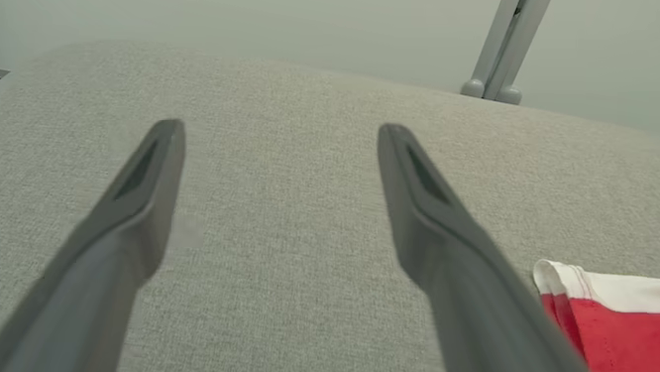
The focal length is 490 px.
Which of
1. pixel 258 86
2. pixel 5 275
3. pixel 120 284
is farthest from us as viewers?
pixel 258 86

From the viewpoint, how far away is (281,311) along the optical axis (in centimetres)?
27.5

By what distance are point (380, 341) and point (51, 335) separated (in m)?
0.23

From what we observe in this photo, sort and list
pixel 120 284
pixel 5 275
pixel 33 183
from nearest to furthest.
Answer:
pixel 120 284
pixel 5 275
pixel 33 183

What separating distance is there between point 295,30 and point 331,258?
647 mm

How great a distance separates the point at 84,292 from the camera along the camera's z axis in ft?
0.22

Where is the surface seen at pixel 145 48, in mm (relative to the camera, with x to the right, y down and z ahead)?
(-201, -150, 495)

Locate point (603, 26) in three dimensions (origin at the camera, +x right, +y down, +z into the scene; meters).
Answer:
(0.471, -0.277, 0.859)

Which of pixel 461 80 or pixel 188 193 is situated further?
pixel 461 80

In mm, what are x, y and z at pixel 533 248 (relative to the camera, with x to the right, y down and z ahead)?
(136, 40, 354)

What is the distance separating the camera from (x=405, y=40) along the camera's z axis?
87.7 centimetres

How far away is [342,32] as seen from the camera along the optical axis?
0.86 m

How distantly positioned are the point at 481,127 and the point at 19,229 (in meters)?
0.40

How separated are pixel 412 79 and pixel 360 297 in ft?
2.28

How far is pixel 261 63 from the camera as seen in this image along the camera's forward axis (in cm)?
50.4

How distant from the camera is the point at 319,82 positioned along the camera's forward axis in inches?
19.41

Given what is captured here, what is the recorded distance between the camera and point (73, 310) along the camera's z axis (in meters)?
0.06

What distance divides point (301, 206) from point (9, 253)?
0.18 metres

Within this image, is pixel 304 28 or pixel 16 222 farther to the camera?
pixel 304 28

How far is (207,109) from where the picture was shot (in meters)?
0.41

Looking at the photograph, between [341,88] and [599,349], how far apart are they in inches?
12.04

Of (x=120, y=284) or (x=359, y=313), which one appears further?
(x=359, y=313)

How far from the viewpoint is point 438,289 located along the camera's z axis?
8.2cm
